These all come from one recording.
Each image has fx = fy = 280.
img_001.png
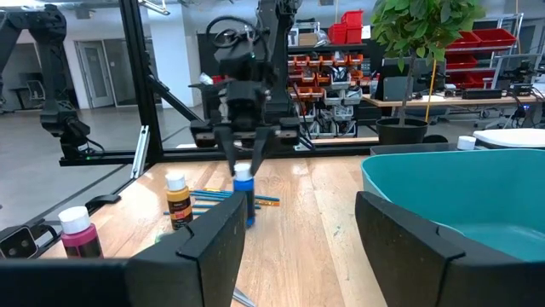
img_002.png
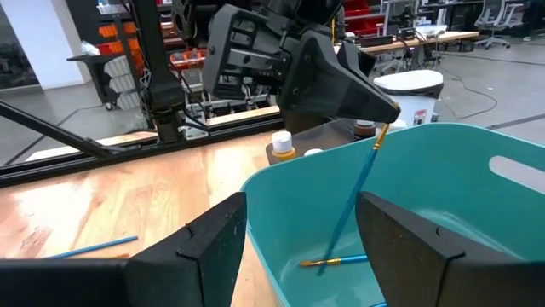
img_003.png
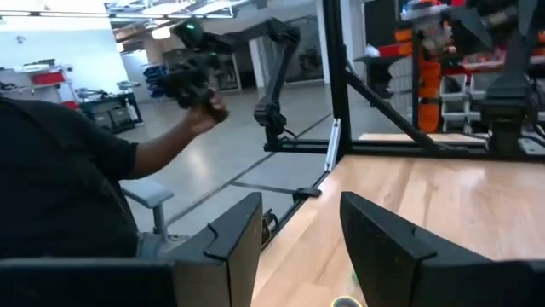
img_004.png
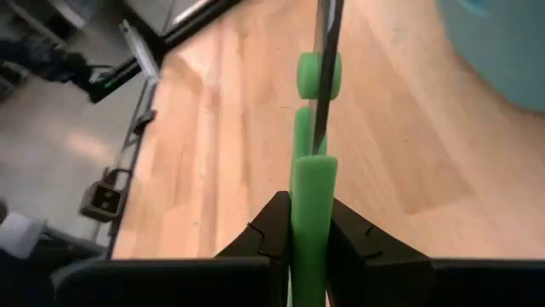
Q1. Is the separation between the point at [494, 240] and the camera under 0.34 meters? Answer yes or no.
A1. yes

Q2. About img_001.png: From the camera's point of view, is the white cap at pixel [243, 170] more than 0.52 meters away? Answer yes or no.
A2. no

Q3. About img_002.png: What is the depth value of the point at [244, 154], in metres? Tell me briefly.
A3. 0.56 meters from the camera.

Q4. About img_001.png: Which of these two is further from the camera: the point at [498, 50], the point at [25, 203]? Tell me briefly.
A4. The point at [498, 50], by depth.

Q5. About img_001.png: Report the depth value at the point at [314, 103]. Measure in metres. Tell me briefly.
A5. Roughly 2.32 meters from the viewpoint.

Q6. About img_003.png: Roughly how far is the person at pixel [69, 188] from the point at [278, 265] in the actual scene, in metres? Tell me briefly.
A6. Around 0.40 meters.

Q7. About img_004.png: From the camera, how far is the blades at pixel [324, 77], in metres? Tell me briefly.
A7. Maybe 0.07 meters.

